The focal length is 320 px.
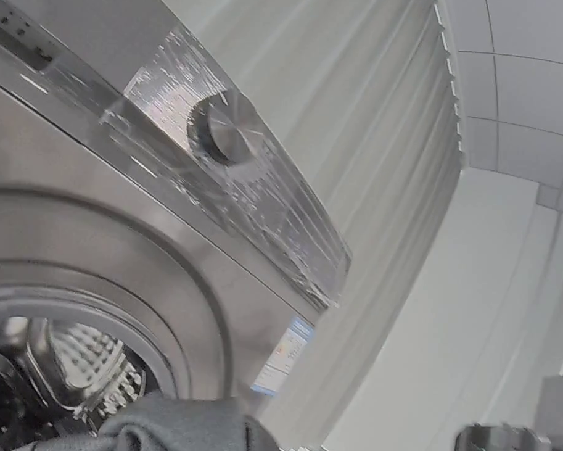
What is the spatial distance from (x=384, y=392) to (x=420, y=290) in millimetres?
842

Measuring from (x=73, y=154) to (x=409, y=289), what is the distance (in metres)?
2.613

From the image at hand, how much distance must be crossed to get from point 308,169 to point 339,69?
40.7 cm

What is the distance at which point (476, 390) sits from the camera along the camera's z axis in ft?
6.345

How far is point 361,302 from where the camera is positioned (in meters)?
1.823

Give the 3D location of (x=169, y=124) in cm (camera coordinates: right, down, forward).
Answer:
(-7.5, -7.3, 21.4)

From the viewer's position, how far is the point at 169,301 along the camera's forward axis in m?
0.263

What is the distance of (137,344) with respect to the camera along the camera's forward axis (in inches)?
9.30

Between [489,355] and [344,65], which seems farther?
[489,355]

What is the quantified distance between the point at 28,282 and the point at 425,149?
220.1cm

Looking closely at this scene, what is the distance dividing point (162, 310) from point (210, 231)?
0.269 feet

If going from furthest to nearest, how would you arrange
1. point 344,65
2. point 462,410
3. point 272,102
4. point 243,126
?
point 462,410
point 344,65
point 272,102
point 243,126

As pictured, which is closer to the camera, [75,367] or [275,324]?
[275,324]

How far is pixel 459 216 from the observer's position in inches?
105.33

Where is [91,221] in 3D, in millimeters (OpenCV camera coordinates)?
(-130, -8, 200)

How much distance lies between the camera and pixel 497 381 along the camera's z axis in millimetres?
1917

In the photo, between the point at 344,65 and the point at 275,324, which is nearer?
the point at 275,324

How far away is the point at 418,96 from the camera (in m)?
1.793

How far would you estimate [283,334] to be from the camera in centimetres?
37.9

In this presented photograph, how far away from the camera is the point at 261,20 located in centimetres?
89.2

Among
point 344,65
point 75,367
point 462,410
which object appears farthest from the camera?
point 462,410

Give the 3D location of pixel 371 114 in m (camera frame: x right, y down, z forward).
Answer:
(0.402, -0.498, 1.438)

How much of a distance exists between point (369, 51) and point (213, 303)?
1403mm
